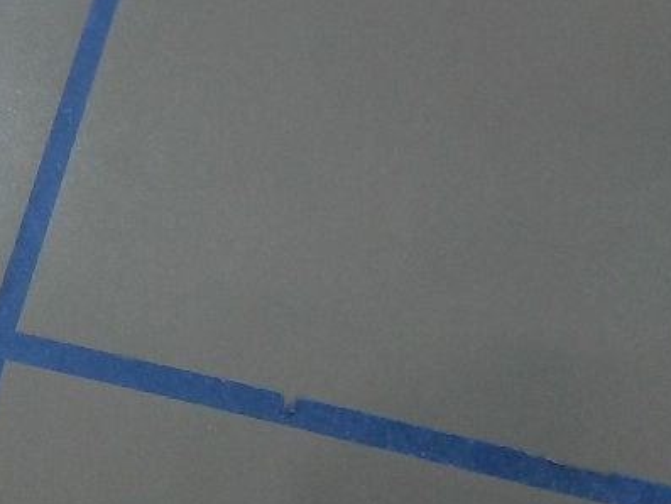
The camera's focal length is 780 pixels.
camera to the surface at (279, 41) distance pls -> 11.4 inches or so.
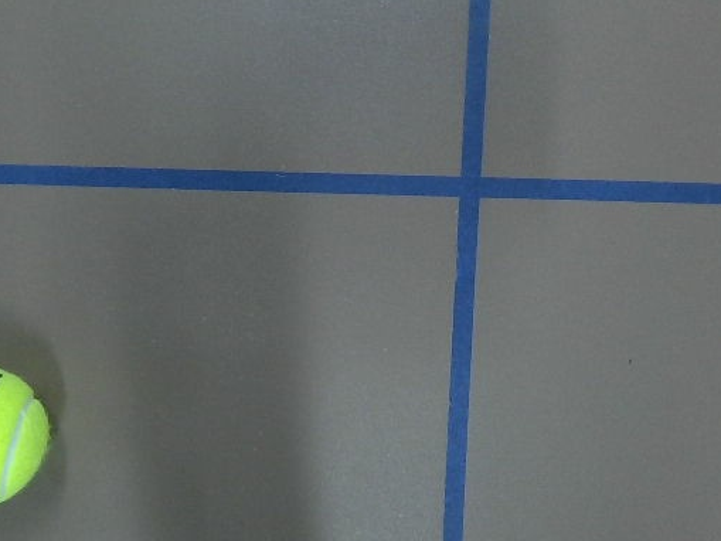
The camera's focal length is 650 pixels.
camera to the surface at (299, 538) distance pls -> 13.2 inches or so.
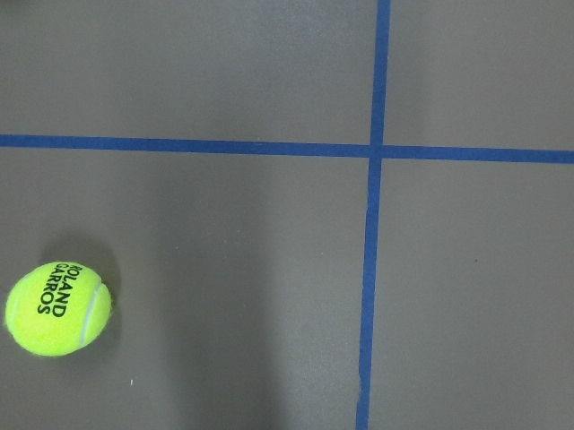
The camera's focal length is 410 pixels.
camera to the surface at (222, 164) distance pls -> 13.1 inches or so.
